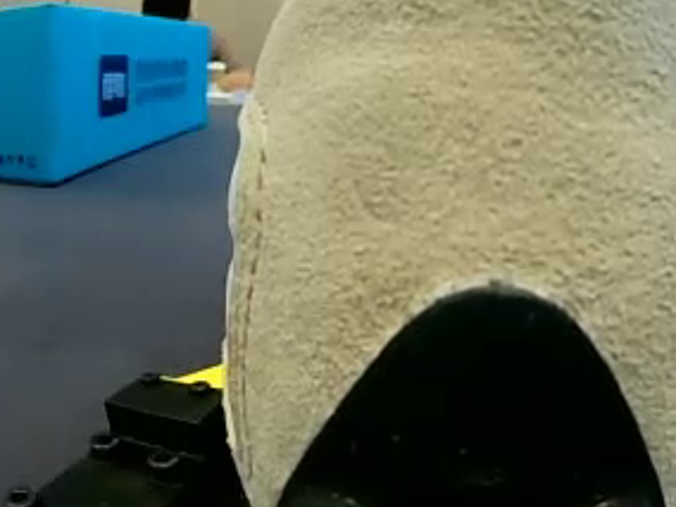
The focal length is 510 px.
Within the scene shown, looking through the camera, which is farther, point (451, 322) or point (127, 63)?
point (127, 63)

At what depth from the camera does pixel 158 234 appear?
0.936 feet

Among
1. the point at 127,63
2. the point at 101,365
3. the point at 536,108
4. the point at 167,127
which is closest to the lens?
the point at 536,108

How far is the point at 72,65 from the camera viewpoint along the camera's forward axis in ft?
1.179

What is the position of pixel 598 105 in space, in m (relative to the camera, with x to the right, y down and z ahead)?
(0.026, -0.015, 0.044)

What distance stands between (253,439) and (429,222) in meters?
0.036

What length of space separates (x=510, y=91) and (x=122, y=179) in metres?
0.405

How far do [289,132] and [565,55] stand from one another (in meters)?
0.032

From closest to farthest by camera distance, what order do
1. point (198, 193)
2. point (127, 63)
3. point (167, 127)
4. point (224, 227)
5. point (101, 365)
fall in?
point (101, 365)
point (224, 227)
point (198, 193)
point (127, 63)
point (167, 127)

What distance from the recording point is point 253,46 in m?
2.320

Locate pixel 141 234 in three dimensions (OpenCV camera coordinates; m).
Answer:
(-0.118, -0.007, 0.286)

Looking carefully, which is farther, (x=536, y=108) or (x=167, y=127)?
(x=167, y=127)

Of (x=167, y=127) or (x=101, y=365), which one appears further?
(x=167, y=127)

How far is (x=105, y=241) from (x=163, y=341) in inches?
4.57

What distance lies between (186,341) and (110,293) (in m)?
0.056

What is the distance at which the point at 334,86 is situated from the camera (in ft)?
0.174

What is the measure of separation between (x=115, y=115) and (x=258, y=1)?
6.940 feet

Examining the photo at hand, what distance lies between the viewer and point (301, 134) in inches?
2.18

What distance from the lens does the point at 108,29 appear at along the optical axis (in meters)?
0.401

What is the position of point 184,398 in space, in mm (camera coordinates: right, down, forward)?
(-28, 26, 83)

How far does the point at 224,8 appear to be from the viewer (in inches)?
90.19

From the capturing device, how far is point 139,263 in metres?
0.248

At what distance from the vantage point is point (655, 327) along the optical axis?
4.5 cm
